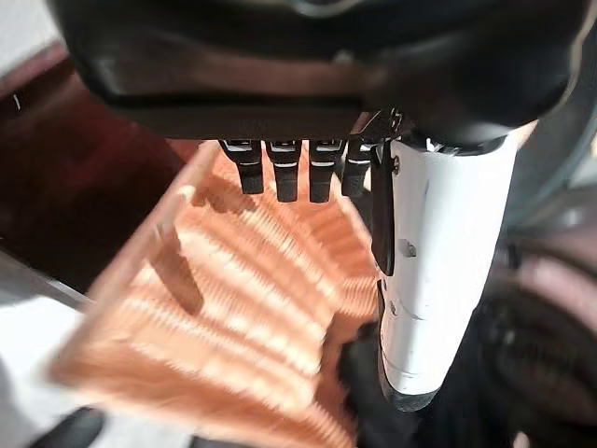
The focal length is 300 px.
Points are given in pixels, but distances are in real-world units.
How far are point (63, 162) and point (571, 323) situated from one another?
435mm

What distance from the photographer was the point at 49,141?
8.17 inches

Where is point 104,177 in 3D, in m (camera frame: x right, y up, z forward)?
(-0.159, 0.032, 0.240)

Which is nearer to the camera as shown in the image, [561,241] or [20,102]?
[20,102]

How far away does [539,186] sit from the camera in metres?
0.30

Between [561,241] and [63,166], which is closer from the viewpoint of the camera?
[63,166]

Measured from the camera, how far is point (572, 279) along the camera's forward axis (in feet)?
0.94

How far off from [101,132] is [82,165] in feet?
0.10

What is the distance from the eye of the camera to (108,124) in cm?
24.2

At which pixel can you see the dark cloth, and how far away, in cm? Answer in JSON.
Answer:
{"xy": [507, 374], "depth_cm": 28.9}

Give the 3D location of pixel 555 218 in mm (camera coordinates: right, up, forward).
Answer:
(262, 0, 320)

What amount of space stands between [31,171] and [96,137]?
5.1 centimetres

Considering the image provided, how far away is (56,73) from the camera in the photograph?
0.21m

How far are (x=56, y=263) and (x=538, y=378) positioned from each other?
404 millimetres

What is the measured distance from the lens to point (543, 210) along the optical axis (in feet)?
1.08

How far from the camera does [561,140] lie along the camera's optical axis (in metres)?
0.28

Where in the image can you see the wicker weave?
(224, 298)

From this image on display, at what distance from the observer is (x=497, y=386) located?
0.948ft
